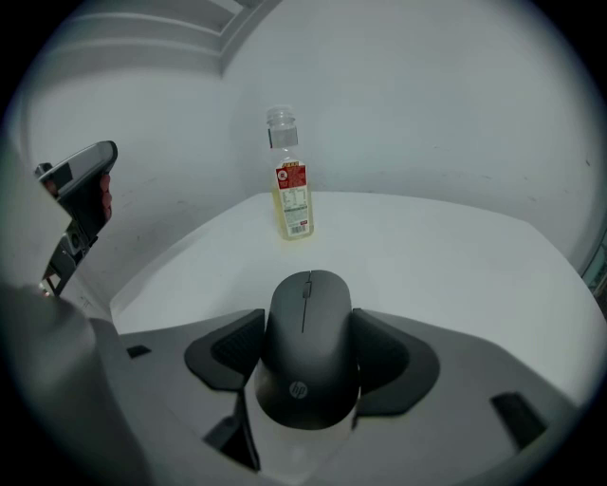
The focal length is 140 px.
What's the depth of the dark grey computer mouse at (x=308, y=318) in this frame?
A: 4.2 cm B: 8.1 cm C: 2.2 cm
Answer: B
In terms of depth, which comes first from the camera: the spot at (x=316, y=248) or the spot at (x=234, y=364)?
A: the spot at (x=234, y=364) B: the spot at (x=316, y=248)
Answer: A
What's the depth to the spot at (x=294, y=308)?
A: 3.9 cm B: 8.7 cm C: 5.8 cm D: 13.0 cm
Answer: B
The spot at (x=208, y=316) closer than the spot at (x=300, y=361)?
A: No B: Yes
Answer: A
